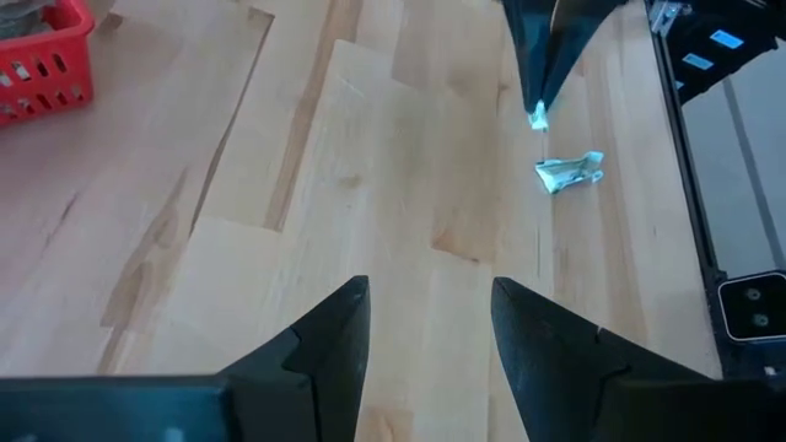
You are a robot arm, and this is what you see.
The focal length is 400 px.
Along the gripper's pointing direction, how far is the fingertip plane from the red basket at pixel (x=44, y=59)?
3.4 in

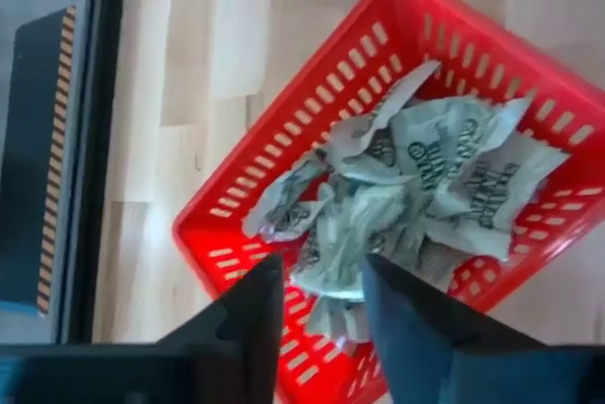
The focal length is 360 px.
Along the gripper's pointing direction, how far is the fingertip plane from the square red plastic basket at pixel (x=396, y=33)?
3.1 in

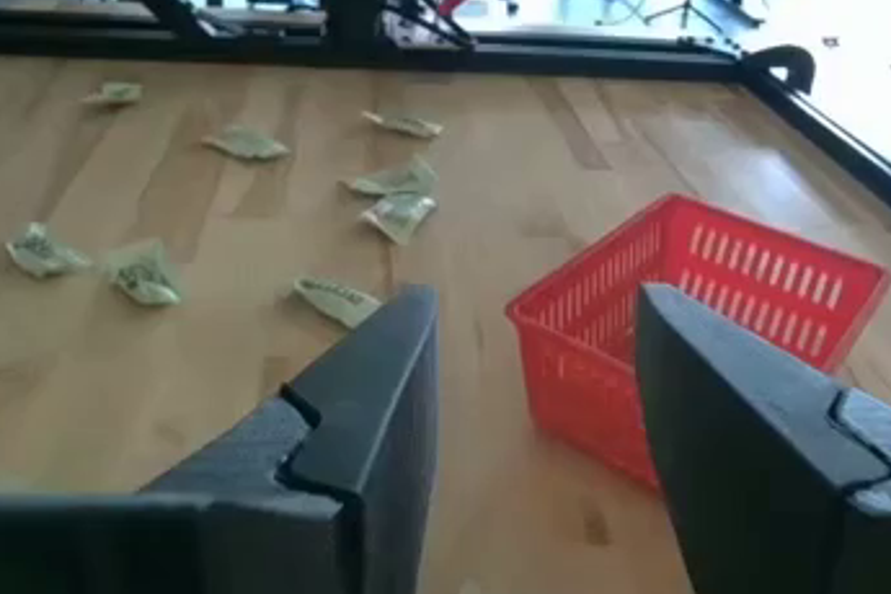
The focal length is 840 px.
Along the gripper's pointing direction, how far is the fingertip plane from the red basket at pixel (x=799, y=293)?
10.2 in

